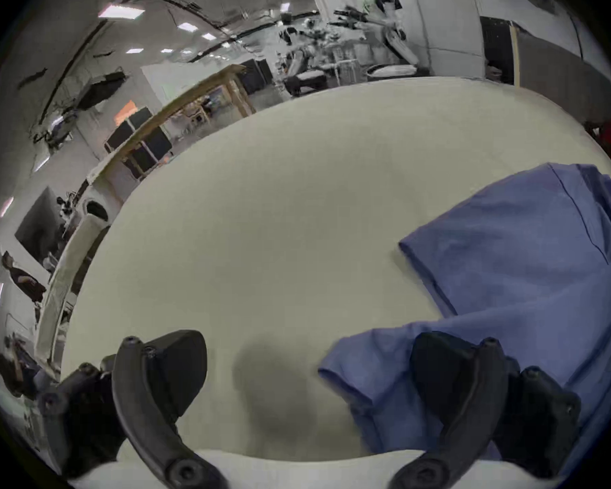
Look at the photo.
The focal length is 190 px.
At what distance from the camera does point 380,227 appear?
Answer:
13.0 cm
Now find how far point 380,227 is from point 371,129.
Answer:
17.9 cm
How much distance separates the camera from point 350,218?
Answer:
14.3 cm
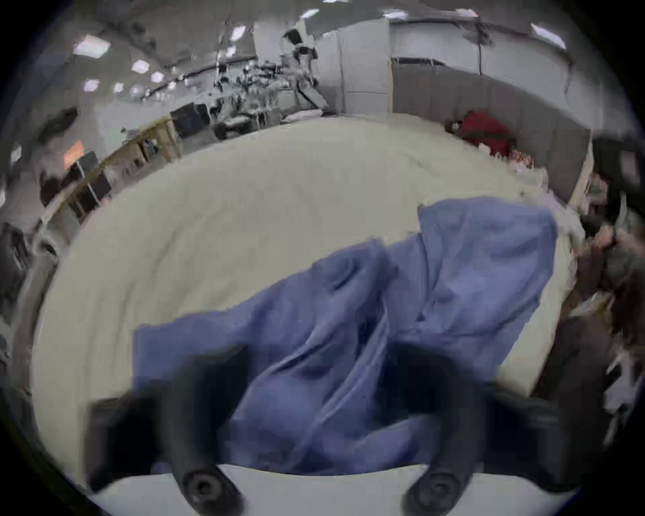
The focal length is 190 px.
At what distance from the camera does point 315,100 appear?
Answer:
188.7 cm
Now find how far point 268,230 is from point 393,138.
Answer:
45.5 cm
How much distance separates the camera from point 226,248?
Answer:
19.8 cm
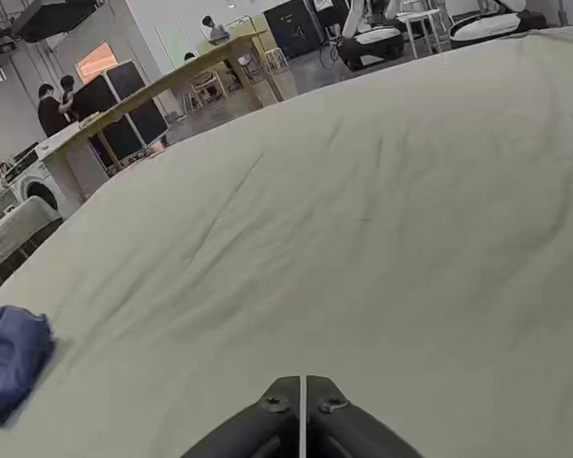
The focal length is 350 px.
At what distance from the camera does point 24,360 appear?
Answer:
32.8 cm
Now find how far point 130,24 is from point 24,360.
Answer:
750.6 cm
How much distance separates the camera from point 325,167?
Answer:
47.1 cm
